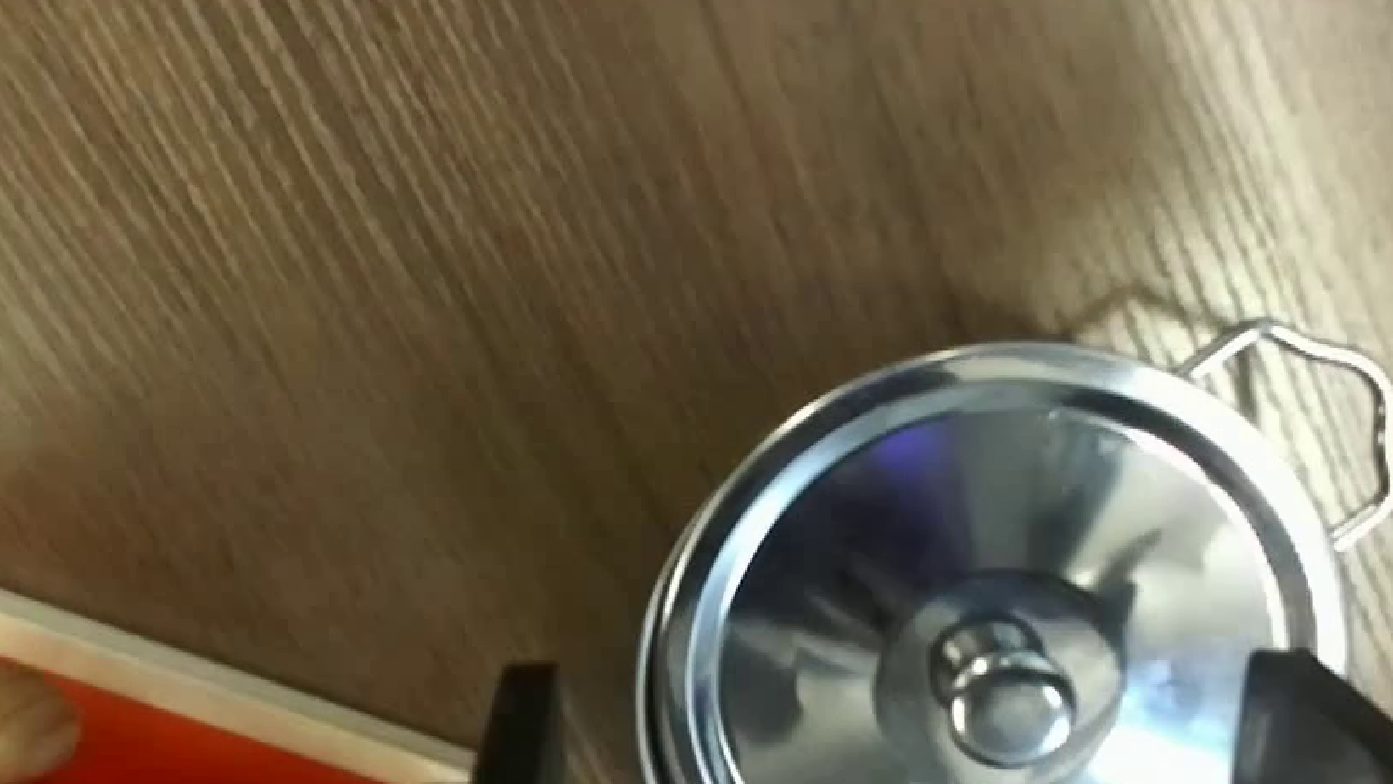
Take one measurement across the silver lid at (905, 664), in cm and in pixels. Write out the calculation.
Real size ≈ 10.7 cm
Opposite edges: (637, 671), (1348, 654)
Size in the image = sqrt((1348 - 637)^2 + (671 - 654)^2) = 711 px
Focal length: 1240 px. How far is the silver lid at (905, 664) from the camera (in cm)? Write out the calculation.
Depth = focal length * real size / size in the image = 1240 * 10.7 / 711 = 18.7 cm
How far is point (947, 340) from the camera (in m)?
0.207
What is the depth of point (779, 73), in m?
0.195
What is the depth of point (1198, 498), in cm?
18.3
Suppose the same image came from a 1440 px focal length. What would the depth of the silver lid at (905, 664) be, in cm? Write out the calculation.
Depth = focal length * real size / size in the image = 1440 * 10.7 / 711 = 21.7 cm
